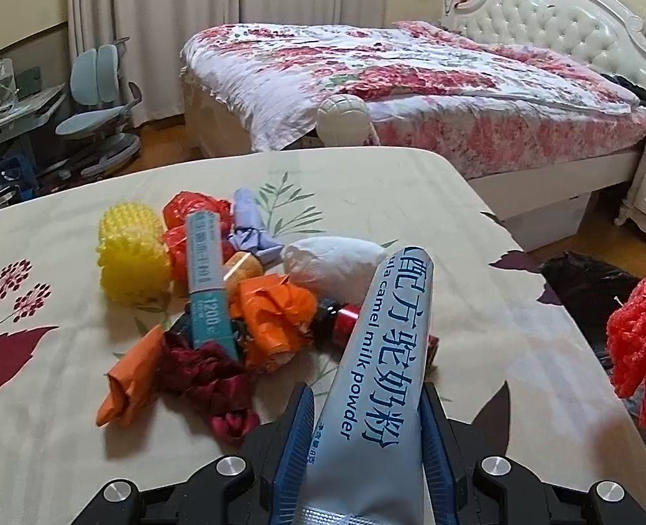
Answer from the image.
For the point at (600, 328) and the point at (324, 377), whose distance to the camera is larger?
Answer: point at (600, 328)
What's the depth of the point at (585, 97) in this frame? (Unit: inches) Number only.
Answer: 39.8
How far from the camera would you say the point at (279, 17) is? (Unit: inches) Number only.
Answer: 96.6
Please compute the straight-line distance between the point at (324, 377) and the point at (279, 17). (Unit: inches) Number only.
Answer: 117.5
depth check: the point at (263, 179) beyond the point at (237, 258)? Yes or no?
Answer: yes
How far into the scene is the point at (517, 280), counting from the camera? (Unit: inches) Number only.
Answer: 9.6
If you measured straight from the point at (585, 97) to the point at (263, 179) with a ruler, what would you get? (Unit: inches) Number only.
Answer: 49.2
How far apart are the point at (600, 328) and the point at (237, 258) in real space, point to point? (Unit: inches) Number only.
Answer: 16.5
